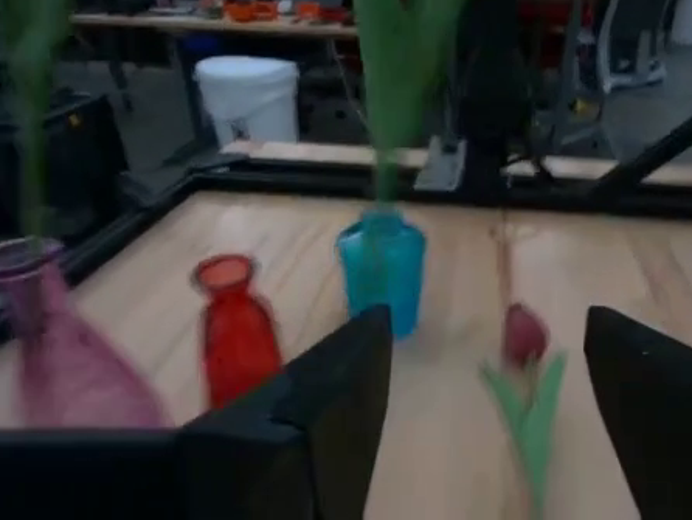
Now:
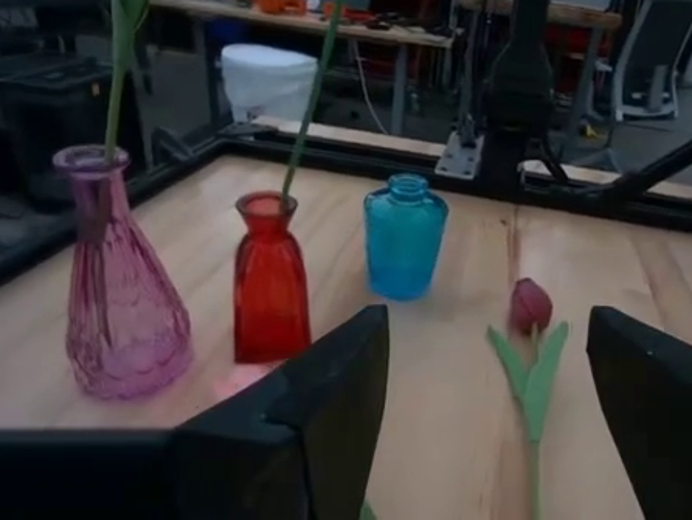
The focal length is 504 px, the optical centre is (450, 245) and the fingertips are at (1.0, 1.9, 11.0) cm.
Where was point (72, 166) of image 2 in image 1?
out of view
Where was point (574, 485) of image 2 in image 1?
out of view
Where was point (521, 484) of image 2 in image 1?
out of view
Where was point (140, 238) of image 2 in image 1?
[88, 324]
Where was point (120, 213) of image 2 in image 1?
[59, 305]
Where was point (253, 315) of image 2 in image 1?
[224, 383]
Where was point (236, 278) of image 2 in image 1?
[202, 349]
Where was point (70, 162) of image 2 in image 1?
out of view
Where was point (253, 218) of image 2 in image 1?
[212, 288]
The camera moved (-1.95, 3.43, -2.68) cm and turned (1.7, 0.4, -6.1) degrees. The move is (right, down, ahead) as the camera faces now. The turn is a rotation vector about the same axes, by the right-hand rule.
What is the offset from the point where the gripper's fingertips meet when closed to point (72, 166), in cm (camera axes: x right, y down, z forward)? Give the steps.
Match in image 1: out of view, so can't triangulate
Estimated depth ≈ 25.0 cm
Right of the camera ≈ -19.0 cm
Down from the camera ≈ -3.9 cm
Offset = (right, down, depth) - fingertips = (-19.0, -3.9, 25.0) - (1.0, 1.9, 11.0) = (-20.0, -5.8, 14.0) cm
Between the fingers? no
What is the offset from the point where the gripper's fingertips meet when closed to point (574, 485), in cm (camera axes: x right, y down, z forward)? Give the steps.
Match in image 1: out of view, so can't triangulate
Estimated depth ≈ 29.0 cm
Right of the camera = (x - centre x) · depth / focal length = (574 - 450) · 29.0 / 504 = 7.1 cm
Down from the camera = (y - centre y) · depth / focal length = (485 - 245) · 29.0 / 504 = 13.8 cm
Offset = (right, down, depth) - fingertips = (7.1, 13.8, 29.0) - (1.0, 1.9, 11.0) = (6.1, 11.9, 18.0) cm
Between the fingers? no
